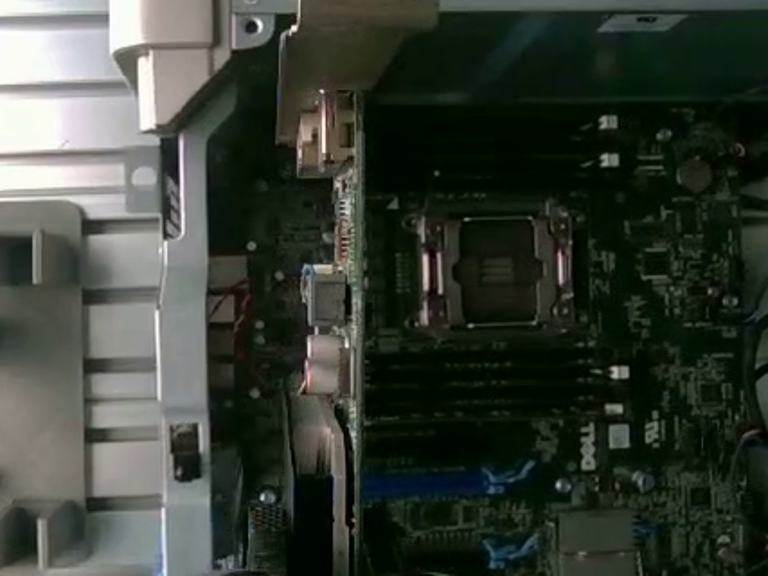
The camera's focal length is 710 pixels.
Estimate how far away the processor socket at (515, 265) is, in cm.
39.3
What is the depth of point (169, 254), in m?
0.256
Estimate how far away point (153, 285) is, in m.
0.409
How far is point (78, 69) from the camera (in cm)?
40.8
